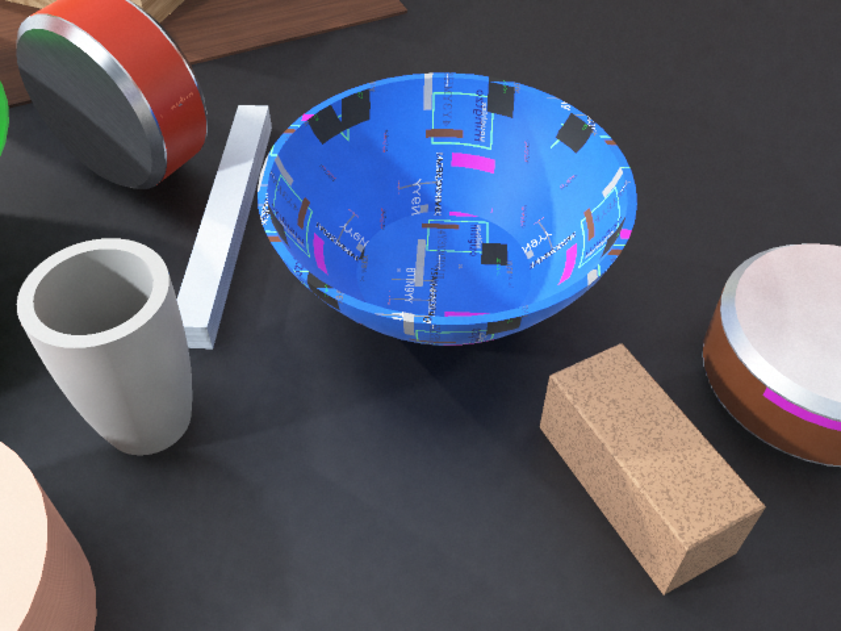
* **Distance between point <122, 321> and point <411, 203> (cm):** 13.9 centimetres
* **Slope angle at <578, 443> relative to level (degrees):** 90 degrees
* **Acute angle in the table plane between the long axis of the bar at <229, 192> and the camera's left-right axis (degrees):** 87 degrees
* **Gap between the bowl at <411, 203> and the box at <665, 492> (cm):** 1.8 centimetres
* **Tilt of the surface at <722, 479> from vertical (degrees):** 90 degrees
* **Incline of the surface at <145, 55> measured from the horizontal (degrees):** 45 degrees
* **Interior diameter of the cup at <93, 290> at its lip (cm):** 3.6 centimetres
